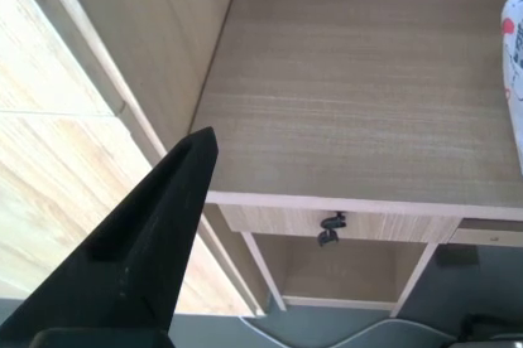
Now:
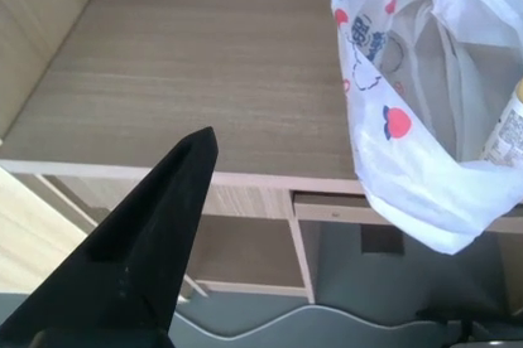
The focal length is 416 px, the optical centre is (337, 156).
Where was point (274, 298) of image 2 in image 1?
[354, 312]
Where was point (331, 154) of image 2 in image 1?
out of view
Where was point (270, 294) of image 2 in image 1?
[350, 308]
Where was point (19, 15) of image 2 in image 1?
[188, 36]
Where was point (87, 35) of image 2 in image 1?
[234, 54]
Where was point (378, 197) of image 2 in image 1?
out of view
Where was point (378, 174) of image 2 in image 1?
out of view
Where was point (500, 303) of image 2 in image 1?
out of view
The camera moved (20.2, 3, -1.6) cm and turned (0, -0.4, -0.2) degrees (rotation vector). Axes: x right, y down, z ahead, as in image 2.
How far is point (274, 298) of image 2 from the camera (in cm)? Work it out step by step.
Match in image 1: (354, 312)
Lens distortion: small
Corrected for the turn = (354, 312) rotated by (0, 0.4, 0.2) degrees = (356, 312)
Parallax in x = 356 - 274 = 82 px
Pixels from centre = 356 - 337 = 19 px
Depth = (focal length · move right - pixels from centre · move ahead) / parallax = (416 · 20.2 - 19 · (-1.6)) / 82 = (8403.2 - (-30.4)) / 82 = 8433.6 / 82 = 102.8 cm
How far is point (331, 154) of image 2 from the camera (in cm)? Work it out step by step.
Match in image 1: out of view, so can't triangulate
Depth ≈ 44.6 cm
